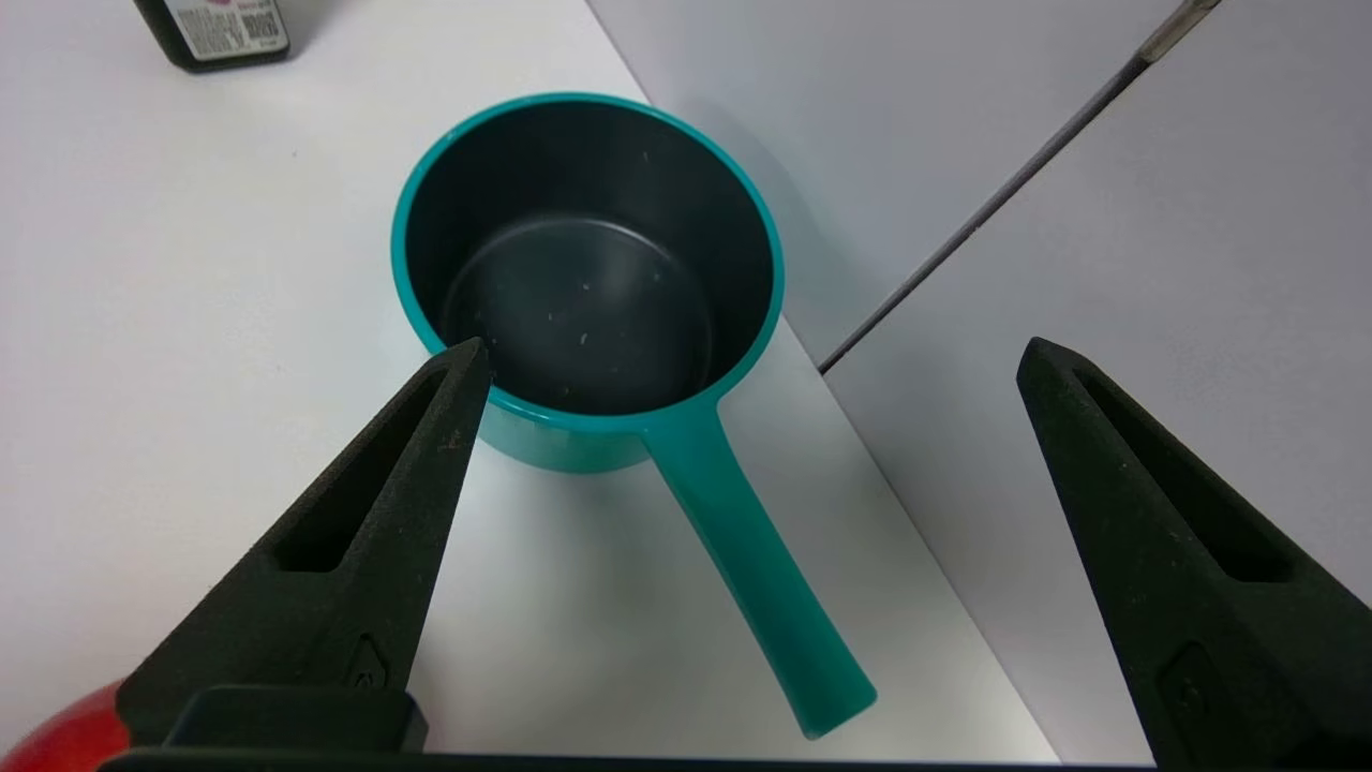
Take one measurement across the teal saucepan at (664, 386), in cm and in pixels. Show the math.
Actual size ≈ 19.7 cm
Endpoints: (491, 108), (864, 708)
Size in the image = √((864 − 491)² + (708 − 108)²) = 706 px
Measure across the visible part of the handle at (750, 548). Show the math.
Actual size ≈ 8.7 cm
Endpoints: (676, 413), (845, 721)
Size in the image = √((845 − 676)² + (721 − 413)²) = 351 px
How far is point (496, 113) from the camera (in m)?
0.21
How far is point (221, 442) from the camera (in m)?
0.22
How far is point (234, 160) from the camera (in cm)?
25.9
